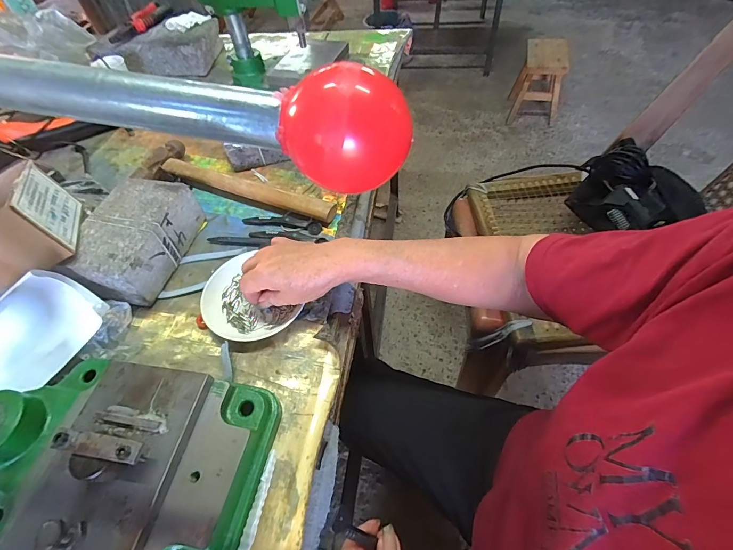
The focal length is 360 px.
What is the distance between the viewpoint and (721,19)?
1.477m

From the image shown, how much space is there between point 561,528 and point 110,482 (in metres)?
0.326

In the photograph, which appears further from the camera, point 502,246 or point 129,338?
point 129,338

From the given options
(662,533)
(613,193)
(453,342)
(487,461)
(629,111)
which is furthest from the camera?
(629,111)

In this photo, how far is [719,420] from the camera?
179 millimetres

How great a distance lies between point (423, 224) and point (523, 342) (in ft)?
2.397

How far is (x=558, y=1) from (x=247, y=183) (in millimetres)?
2129

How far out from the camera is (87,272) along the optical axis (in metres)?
0.390

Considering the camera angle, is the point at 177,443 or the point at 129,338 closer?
the point at 177,443

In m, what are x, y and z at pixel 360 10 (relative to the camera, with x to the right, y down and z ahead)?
(-0.033, -1.572, 2.144)

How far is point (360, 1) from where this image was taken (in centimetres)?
214.3

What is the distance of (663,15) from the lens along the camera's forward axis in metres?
1.562

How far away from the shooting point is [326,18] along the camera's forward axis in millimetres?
2110

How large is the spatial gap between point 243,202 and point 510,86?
4.992 ft

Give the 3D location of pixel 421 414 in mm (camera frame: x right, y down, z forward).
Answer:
(67, 171, 439)

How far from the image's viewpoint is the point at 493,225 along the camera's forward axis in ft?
2.043

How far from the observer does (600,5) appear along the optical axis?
168.0cm

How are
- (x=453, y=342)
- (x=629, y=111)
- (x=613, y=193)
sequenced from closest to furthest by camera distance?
1. (x=613, y=193)
2. (x=453, y=342)
3. (x=629, y=111)

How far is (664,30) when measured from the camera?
1.528 metres

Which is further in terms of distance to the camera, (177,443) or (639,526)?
(177,443)

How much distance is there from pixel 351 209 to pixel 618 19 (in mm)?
1924

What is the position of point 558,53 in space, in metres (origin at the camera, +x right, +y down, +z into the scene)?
(0.639, -0.738, 1.200)

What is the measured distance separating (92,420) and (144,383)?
0.145 feet
